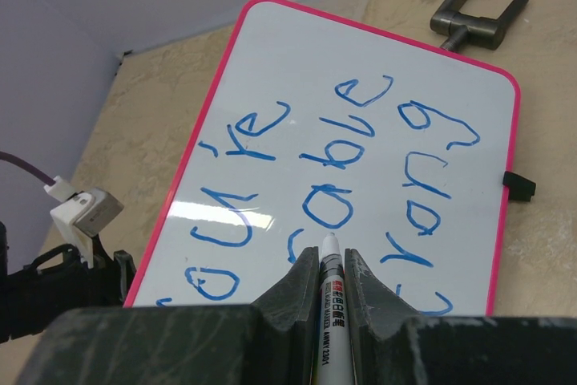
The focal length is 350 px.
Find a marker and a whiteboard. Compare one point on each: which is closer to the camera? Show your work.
Marker: pixel (328, 281), depth ≈ 11.7 cm
Whiteboard: pixel (312, 64), depth ≈ 31.6 cm
Comparison: 11.7 < 31.6
Answer: marker
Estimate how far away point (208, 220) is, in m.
0.275
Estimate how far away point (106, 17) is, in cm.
74.2
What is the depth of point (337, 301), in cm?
10.5
